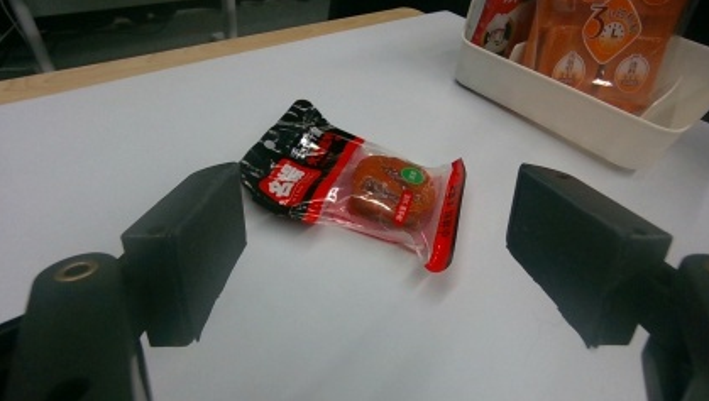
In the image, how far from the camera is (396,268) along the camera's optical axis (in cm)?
22.6

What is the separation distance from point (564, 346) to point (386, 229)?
0.120m

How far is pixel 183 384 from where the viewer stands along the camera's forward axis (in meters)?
0.161

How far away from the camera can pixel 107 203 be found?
0.224 metres

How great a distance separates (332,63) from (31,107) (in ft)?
0.890

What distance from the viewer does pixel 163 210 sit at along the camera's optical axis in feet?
0.241

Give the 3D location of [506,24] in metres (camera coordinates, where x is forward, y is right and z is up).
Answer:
(0.372, 0.156, 0.180)

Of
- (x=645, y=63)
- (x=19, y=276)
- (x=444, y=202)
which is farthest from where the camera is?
(x=645, y=63)

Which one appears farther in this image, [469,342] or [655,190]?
[655,190]

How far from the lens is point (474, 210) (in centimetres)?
27.5

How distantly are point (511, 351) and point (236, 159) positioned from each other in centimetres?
21.9

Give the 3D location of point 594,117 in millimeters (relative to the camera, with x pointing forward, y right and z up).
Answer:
(332, 219, 76)

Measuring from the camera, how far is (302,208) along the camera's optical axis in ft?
0.761

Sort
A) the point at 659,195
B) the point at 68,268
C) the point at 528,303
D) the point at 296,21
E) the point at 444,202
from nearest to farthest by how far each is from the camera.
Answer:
the point at 68,268 → the point at 528,303 → the point at 444,202 → the point at 659,195 → the point at 296,21

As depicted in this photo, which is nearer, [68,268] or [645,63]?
[68,268]

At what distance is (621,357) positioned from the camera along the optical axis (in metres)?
0.207

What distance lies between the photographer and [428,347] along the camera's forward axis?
0.192m

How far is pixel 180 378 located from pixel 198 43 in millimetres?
1920

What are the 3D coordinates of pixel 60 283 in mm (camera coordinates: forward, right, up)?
(60, -49, -14)

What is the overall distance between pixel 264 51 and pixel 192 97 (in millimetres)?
119

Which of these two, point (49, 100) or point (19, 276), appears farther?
point (49, 100)

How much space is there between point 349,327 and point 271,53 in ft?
1.063

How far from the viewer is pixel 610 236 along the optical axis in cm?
7.3
